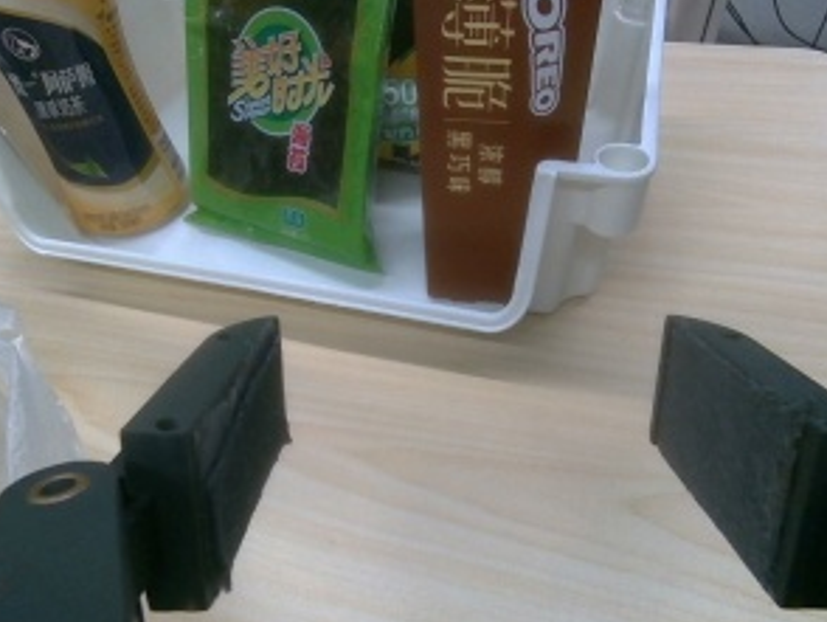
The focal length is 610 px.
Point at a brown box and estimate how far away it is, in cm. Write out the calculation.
Position in the image: (496, 119)
Endpoints: (420, 140), (578, 140)
Apparent span = 578 - 420 = 158 px
Physical span: about 5.2 cm
Depth = focal length * physical span / apparent span = 610 * 5.2 / 158 = 20.1 cm
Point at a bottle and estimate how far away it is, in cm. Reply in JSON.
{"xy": [60, 91], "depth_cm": 25.1}
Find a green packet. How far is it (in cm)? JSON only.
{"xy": [291, 105], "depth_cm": 25.8}
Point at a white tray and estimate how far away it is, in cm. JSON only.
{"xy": [580, 204], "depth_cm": 19.6}
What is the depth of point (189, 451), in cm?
6.6
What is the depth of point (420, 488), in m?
0.208
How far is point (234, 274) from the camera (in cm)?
25.0
